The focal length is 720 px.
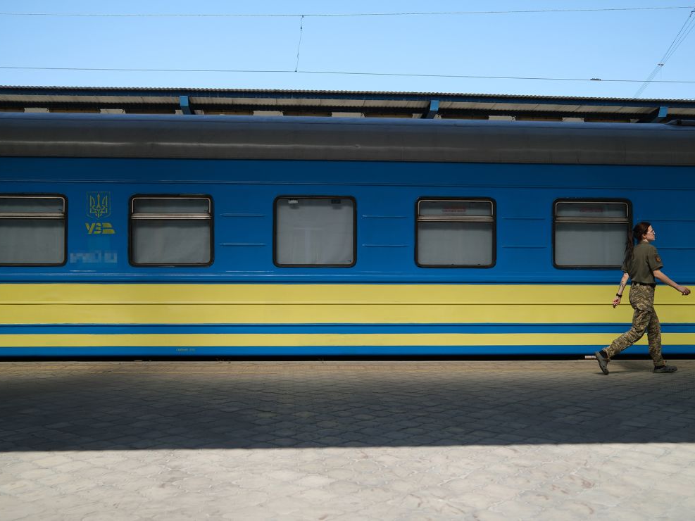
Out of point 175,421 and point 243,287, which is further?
point 243,287

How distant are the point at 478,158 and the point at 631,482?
15.0 feet

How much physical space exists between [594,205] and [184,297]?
474 cm

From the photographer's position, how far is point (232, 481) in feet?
14.2

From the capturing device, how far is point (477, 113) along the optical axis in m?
11.1

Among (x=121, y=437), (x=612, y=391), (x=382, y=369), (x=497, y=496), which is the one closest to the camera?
(x=497, y=496)

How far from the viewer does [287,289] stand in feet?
26.1

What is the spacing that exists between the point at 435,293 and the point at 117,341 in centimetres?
350

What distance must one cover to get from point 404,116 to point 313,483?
26.3 feet

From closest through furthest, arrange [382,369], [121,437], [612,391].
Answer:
[121,437] < [612,391] < [382,369]

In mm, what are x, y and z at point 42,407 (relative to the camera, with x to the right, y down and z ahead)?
(-2666, 1290, 6367)

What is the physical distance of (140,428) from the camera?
18.5 ft

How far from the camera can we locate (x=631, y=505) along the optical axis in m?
3.88

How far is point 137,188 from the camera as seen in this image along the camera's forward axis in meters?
7.90

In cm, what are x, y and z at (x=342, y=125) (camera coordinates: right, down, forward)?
(-5, -151, 809)

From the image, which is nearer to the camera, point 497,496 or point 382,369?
point 497,496

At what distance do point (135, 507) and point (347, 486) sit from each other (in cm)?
118

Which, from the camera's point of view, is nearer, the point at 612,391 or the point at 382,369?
the point at 612,391

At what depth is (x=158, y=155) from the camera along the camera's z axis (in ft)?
26.0

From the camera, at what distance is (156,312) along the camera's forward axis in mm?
7917

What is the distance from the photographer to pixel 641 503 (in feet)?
12.9

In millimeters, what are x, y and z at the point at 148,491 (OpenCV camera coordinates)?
(-1138, 1317, 4149)

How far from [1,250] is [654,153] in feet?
24.2
